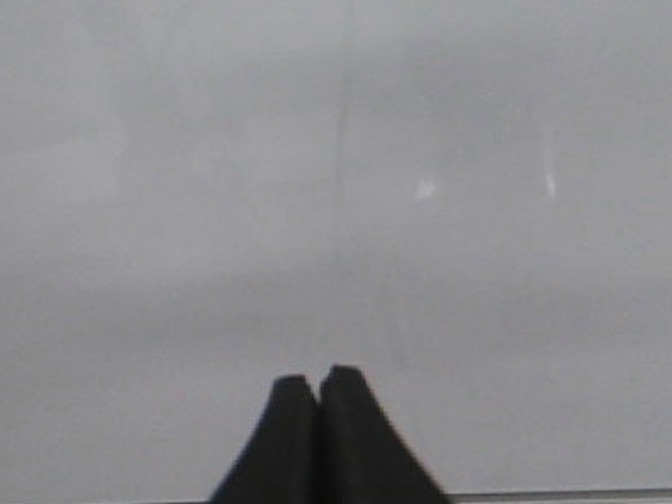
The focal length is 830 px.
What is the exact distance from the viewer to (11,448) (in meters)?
0.360

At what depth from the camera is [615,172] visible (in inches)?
10.33

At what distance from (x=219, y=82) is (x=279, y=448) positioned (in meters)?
0.175

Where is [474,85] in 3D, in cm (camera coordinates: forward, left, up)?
(24.9, -4.2, 5.0)

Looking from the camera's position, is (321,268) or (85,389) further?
(85,389)

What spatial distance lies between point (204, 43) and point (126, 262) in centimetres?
8.4

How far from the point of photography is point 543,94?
25.0cm

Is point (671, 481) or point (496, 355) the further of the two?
point (671, 481)

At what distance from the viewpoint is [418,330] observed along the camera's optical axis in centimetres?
30.1

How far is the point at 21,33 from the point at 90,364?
13.5cm

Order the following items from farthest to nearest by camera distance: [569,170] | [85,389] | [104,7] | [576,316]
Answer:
[85,389] → [576,316] → [569,170] → [104,7]

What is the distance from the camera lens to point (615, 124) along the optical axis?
254 millimetres

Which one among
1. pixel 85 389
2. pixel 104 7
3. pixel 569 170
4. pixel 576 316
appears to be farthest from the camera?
pixel 85 389

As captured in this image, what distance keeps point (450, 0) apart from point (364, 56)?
2.9 cm

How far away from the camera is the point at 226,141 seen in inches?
10.16

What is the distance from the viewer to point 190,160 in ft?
0.855

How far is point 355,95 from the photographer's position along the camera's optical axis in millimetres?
251

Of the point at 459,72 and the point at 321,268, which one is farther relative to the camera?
the point at 321,268

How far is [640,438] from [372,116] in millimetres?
177

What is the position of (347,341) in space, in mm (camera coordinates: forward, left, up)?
(306, -4, -33)

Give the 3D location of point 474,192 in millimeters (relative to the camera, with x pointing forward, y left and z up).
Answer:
(268, -45, 19)

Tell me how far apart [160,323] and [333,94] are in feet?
0.365

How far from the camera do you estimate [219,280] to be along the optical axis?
0.289 meters
